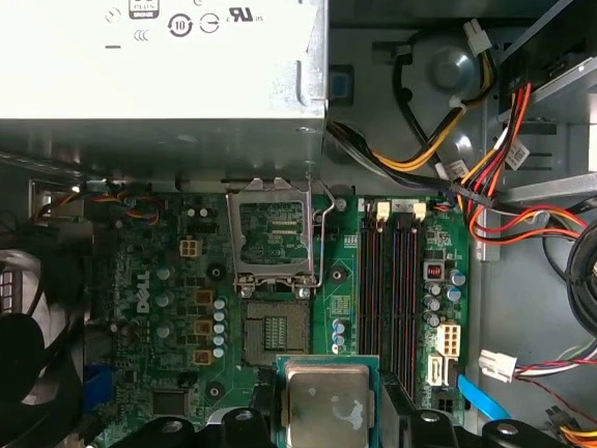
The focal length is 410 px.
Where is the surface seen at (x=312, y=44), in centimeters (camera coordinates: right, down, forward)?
(0.4, -4.9, 11.2)

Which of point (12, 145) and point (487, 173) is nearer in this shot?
point (12, 145)

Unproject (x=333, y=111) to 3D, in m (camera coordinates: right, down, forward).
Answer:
(0.022, -0.071, 0.260)

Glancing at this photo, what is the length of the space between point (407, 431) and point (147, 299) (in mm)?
195

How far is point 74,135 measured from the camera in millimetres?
138

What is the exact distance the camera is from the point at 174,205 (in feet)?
0.83

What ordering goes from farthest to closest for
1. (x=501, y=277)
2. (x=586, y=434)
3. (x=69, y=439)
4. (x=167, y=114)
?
1. (x=501, y=277)
2. (x=69, y=439)
3. (x=586, y=434)
4. (x=167, y=114)

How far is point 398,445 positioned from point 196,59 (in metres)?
0.12

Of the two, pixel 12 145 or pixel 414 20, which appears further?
pixel 414 20

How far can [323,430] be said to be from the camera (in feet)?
0.46

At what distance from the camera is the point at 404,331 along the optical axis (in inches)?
9.61

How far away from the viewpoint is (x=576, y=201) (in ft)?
0.73

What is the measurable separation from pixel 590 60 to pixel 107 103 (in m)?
0.19

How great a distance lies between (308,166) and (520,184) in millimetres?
143

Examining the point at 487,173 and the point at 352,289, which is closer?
the point at 487,173

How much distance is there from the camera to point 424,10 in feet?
0.78

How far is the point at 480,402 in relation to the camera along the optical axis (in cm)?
20.5

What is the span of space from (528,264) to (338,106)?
0.16 m

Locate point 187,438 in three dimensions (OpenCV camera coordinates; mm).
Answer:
(-27, 52, 97)

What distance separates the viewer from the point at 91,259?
25.5cm

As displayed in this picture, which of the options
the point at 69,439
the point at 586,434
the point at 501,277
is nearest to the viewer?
the point at 586,434

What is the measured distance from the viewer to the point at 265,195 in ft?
0.77

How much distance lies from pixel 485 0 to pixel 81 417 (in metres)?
0.30
